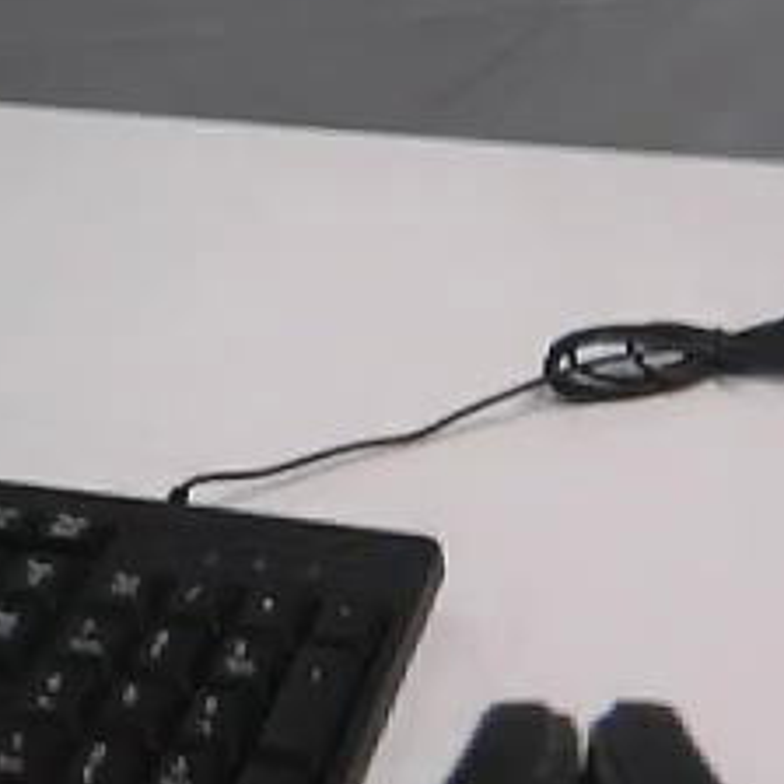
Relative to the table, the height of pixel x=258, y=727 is 0.7 in.
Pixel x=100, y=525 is 0.9 in above the table.
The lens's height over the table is 12.0 in.
